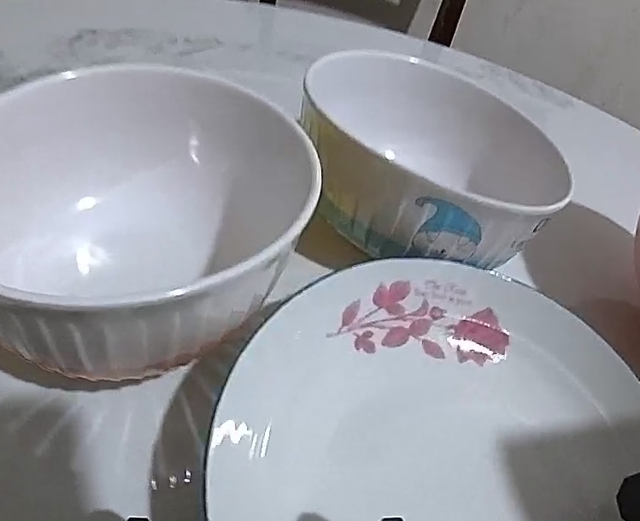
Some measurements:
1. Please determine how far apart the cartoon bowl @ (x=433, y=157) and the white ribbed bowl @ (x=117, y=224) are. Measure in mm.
156 mm
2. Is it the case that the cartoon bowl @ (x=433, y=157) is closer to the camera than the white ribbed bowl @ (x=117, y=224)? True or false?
false
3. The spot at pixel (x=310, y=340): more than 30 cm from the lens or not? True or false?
false
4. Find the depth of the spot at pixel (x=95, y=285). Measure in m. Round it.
0.17 m
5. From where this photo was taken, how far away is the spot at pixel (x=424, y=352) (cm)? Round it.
18 cm
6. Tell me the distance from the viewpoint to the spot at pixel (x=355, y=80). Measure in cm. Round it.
23 cm
